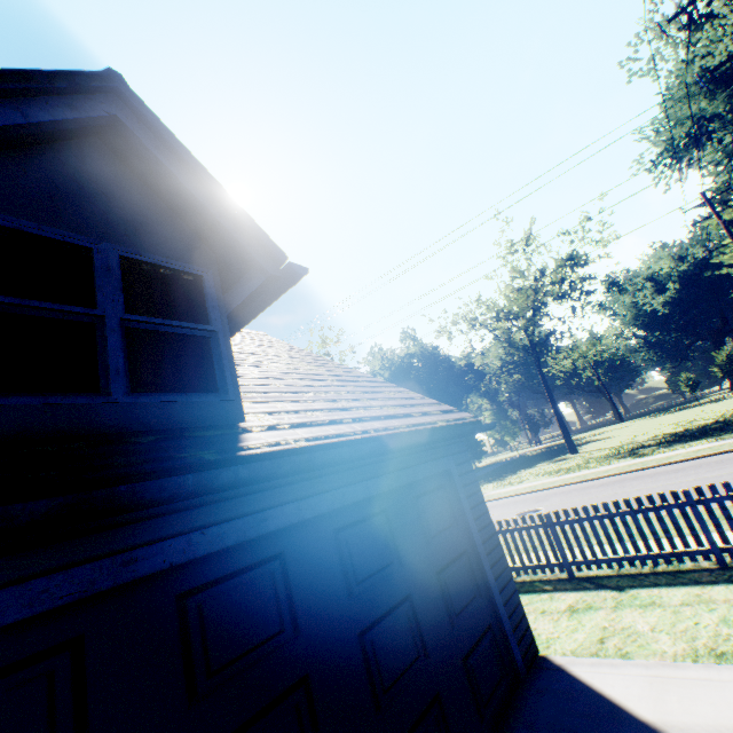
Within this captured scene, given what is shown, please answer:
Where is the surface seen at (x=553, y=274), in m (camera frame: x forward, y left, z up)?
(35.28, -18.03, 8.88)

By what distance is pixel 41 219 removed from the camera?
2.92 metres

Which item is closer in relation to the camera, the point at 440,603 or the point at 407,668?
the point at 407,668

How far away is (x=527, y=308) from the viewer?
33688 mm

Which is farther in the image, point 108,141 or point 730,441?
point 730,441

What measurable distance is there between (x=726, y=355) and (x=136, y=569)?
68352mm

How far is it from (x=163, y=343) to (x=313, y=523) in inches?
86.8

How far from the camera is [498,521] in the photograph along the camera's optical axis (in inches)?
344

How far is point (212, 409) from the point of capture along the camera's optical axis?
11.0 ft

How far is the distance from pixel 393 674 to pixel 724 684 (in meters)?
3.58

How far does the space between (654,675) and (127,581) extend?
5.72 meters

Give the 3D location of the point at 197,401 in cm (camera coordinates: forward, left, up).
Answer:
(328, 151, -31)

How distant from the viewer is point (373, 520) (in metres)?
4.07

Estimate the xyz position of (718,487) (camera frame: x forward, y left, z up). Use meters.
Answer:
(10.76, -10.34, -3.55)

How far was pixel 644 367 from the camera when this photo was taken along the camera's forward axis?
72.8m

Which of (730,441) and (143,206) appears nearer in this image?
(143,206)

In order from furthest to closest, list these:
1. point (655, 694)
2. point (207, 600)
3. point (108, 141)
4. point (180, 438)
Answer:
point (655, 694) > point (108, 141) > point (180, 438) > point (207, 600)

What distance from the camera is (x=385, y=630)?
11.8 feet

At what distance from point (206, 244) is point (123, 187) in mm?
874

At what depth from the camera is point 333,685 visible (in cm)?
299

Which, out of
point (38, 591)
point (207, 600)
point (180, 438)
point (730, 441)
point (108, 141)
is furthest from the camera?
point (730, 441)

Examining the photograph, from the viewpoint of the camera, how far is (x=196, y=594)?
2535mm

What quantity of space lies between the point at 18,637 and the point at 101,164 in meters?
3.79
